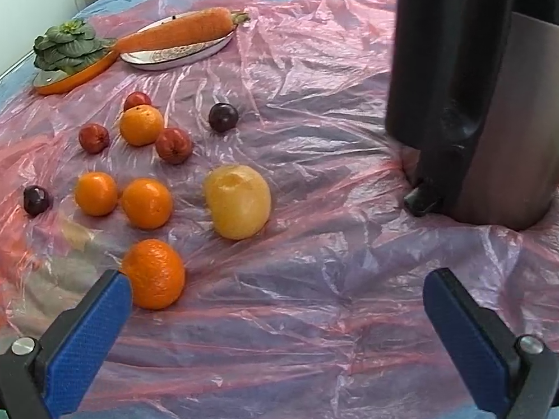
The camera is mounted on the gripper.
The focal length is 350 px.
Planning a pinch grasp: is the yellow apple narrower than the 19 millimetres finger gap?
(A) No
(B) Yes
(A)
